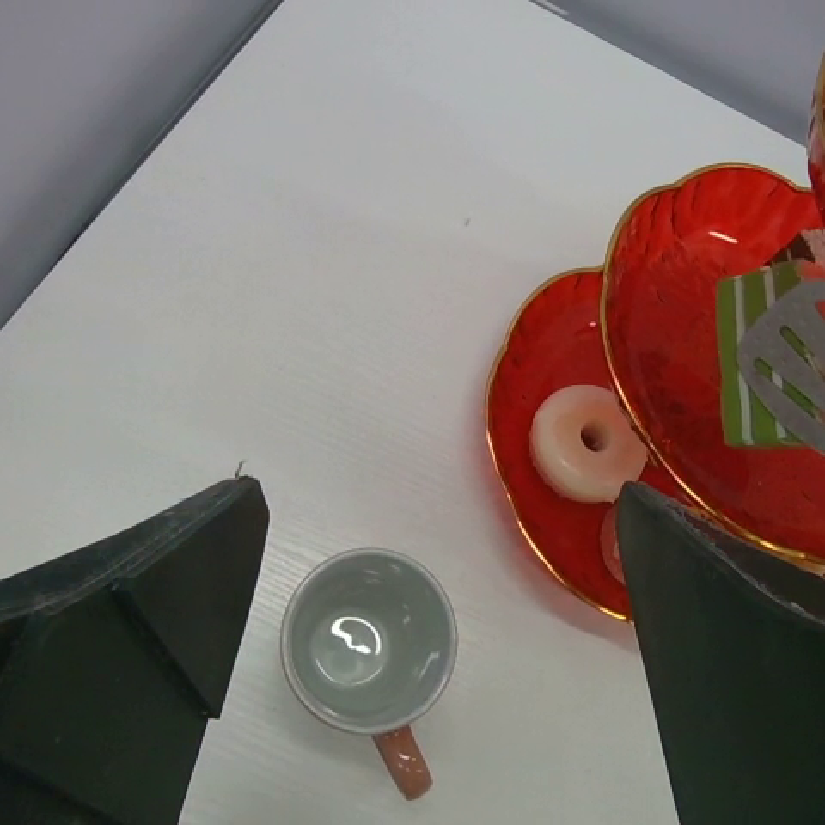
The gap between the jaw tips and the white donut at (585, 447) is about 9.4 in.
